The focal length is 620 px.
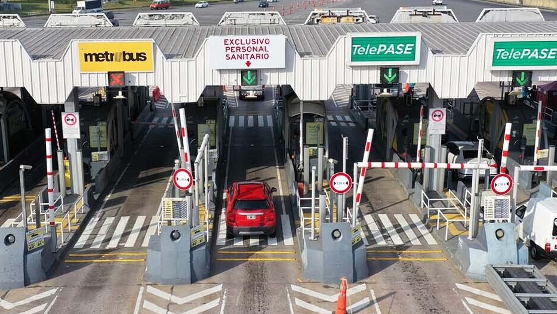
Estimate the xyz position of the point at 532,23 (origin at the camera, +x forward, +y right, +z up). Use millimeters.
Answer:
(35090, 14294, 7541)

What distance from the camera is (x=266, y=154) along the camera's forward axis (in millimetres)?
32310

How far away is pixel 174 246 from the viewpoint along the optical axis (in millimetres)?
17572

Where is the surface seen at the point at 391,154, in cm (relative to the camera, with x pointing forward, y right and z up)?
(3070, 558, 12)

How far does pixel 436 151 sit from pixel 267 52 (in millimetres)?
8039

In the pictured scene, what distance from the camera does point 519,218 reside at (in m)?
21.7

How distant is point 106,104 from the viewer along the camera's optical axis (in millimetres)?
28827

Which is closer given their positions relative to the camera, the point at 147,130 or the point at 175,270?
the point at 175,270

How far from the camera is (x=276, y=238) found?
21.2 metres

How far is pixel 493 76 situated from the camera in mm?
23692

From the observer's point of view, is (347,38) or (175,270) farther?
(347,38)

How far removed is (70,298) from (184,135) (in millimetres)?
5873

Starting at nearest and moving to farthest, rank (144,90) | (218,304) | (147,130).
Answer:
(218,304) → (147,130) → (144,90)

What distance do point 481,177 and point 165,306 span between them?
651 inches

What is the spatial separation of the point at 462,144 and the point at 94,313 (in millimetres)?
19287

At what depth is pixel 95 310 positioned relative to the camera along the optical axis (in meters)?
16.1

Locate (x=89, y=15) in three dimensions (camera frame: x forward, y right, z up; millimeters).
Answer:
(36464, -11425, 8556)

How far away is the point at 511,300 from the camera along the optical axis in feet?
53.0

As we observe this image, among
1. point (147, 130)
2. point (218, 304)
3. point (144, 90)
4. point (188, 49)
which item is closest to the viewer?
point (218, 304)

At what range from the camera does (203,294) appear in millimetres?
17118

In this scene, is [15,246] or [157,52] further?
[157,52]

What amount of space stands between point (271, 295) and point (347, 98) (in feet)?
111

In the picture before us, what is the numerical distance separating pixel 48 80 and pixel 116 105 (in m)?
7.36
